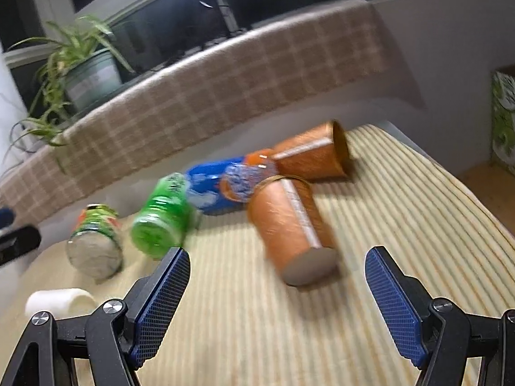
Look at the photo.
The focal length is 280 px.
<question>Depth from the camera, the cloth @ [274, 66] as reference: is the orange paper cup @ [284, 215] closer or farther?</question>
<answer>closer</answer>
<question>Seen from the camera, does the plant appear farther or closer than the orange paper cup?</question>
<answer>farther</answer>
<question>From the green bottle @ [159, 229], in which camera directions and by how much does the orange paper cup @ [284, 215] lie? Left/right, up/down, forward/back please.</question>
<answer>5.4 inches right / 1.1 inches up / 2.7 inches back</answer>
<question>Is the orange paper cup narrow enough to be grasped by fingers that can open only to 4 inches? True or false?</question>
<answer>true</answer>
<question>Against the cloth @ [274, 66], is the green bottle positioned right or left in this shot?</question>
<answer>left</answer>
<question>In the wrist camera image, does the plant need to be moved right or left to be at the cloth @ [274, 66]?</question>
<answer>right</answer>
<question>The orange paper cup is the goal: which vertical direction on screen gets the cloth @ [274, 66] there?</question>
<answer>down</answer>
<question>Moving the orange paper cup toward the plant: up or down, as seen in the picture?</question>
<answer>up</answer>
